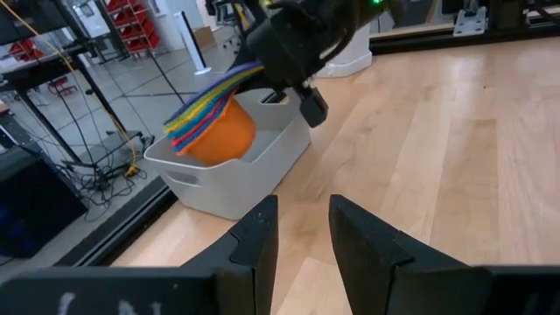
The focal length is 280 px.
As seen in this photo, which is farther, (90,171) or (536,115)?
(90,171)

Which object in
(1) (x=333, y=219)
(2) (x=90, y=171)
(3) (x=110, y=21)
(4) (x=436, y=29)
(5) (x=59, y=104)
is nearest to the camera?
(1) (x=333, y=219)

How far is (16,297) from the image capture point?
0.121 ft

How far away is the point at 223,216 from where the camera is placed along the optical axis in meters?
0.32

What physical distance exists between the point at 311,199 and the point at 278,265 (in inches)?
3.33

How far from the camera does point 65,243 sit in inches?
68.00

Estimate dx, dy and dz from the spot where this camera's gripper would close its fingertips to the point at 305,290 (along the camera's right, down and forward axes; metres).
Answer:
(0.009, 0.085, 0.116)

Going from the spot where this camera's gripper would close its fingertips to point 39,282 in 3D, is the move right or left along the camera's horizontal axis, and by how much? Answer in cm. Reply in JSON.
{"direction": "left", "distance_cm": 4.1}

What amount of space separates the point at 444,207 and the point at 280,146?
0.18 m

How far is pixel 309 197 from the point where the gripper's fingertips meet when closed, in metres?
0.21

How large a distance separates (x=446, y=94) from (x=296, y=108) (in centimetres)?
22.2

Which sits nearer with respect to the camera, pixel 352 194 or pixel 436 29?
pixel 352 194

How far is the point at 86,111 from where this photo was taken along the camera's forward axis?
3411 mm

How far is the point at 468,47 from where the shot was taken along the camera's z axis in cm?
52.5

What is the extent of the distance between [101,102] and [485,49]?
287.5 cm

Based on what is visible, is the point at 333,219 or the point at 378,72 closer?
the point at 333,219

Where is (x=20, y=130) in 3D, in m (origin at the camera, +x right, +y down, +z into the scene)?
(-1.803, -0.204, 1.934)

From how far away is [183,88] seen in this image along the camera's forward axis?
398.6 centimetres

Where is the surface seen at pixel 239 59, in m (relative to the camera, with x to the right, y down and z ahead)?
(-0.046, -0.109, 0.306)

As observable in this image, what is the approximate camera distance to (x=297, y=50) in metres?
0.25

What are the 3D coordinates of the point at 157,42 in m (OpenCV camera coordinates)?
(-2.523, -2.378, 5.681)

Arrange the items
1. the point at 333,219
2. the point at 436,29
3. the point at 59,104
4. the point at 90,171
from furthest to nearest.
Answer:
1. the point at 59,104
2. the point at 90,171
3. the point at 436,29
4. the point at 333,219

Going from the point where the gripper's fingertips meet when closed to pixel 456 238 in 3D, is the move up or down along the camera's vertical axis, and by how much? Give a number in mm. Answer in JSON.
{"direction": "down", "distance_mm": 44}

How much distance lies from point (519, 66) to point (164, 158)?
1.727 ft

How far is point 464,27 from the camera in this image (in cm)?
56.0

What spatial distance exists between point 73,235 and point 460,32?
2194mm

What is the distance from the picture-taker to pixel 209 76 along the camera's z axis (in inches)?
161.98
